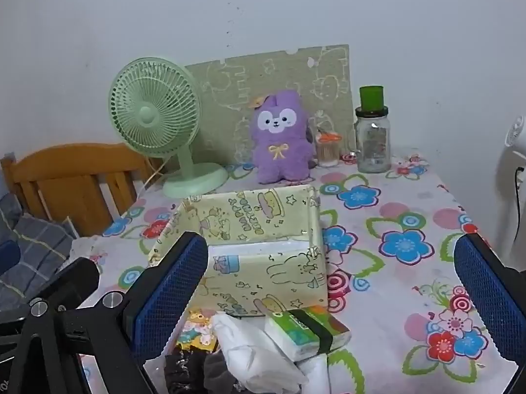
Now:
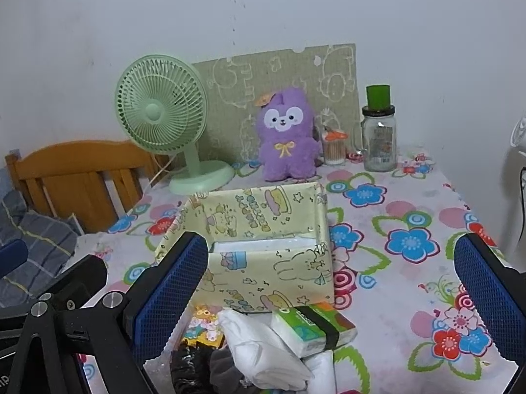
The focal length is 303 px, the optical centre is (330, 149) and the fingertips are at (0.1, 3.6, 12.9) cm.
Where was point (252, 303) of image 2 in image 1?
[246, 307]
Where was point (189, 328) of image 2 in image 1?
[183, 332]
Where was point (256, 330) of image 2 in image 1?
[250, 334]
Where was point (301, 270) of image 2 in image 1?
[294, 274]
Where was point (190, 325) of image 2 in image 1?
[184, 329]
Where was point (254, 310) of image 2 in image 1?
[248, 313]
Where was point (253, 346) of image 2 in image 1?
[246, 351]
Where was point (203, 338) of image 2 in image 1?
[197, 343]
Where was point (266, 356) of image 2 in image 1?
[259, 360]
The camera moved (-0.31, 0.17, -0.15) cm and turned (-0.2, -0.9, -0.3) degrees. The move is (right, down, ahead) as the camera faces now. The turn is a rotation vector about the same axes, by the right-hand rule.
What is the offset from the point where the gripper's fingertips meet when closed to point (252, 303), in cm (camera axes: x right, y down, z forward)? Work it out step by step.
In image 1: (246, 307)
Lens distortion: too large to triangulate
Depth ≈ 30.4 cm
Right of the camera ≈ -8.8 cm
Down from the camera ≈ 17.5 cm
Offset = (right, down, depth) - fingertips = (-8.8, 17.5, 30.4) - (0.1, 3.6, 12.9) = (-8.9, 13.9, 17.5) cm
If I closed now, would that point be between the fingertips? no
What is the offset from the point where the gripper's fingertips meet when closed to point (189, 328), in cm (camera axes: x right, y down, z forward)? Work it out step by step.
In image 1: (183, 332)
Lens distortion: too large to triangulate
Depth ≈ 26.5 cm
Right of the camera ≈ -15.6 cm
Down from the camera ≈ 19.7 cm
Offset = (right, down, depth) - fingertips = (-15.6, 19.7, 26.5) - (0.1, 3.6, 12.9) = (-15.7, 16.1, 13.6) cm
If I closed now, would that point be between the fingertips? no
